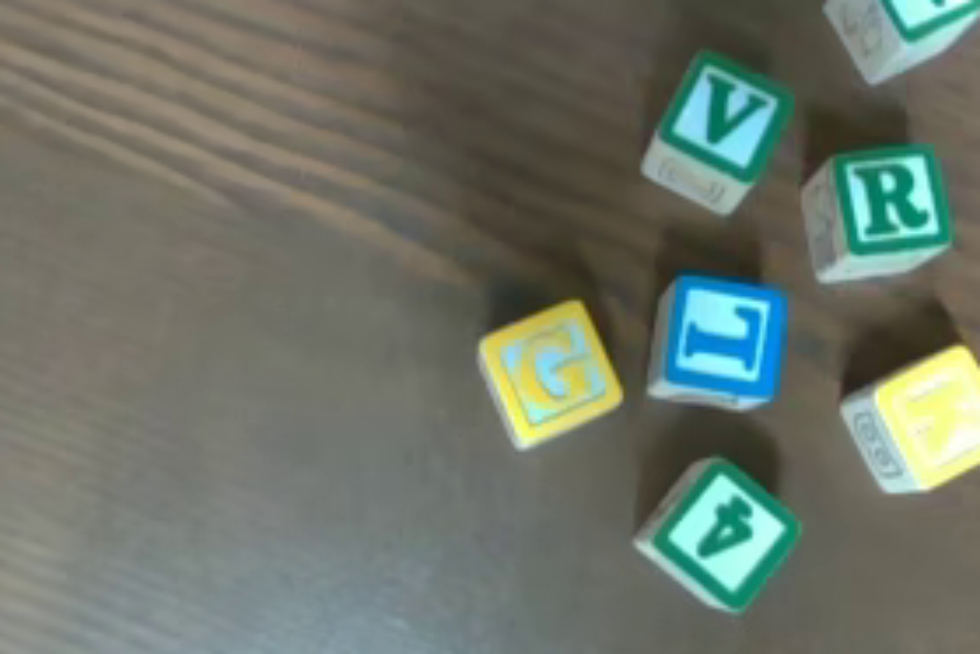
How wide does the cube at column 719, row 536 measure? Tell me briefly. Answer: About 1.3 inches, judging by the image.
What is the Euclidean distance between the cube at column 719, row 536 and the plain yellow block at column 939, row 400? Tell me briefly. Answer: Estimated: 2.8 inches.
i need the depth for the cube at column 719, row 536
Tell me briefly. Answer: Looks like 11.6 inches.
